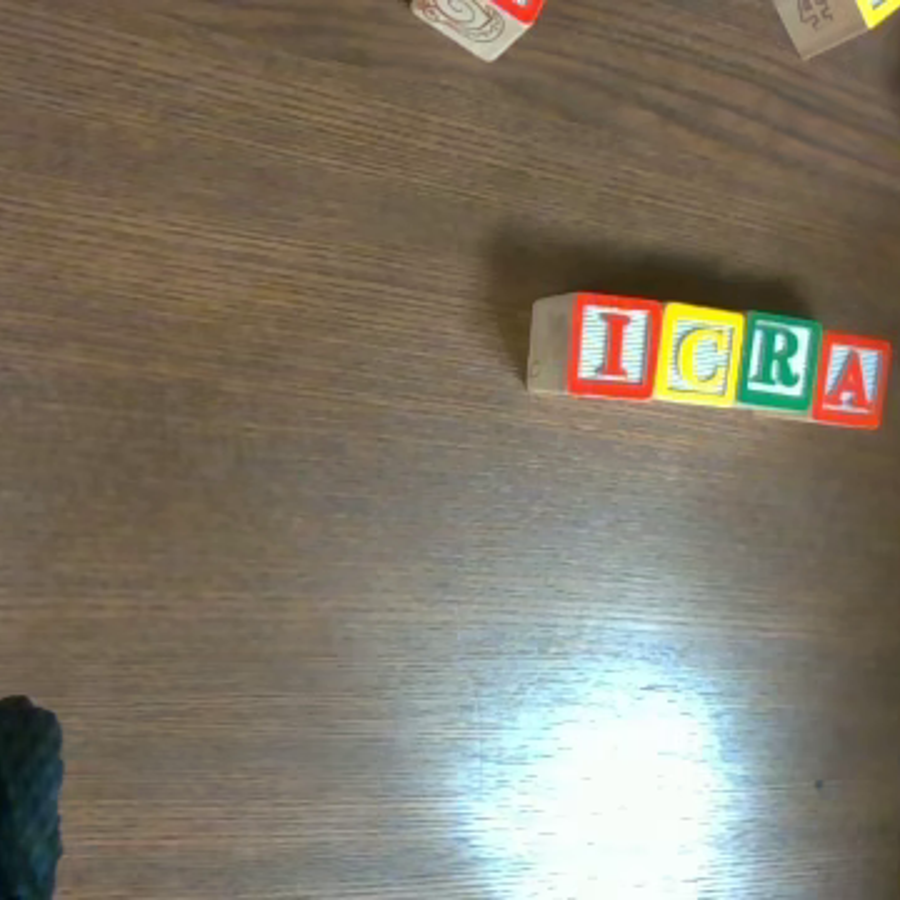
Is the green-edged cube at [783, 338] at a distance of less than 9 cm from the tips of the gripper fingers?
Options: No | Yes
No

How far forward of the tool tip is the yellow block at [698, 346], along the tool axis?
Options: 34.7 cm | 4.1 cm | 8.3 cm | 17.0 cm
17.0 cm

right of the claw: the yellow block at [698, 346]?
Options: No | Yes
Yes

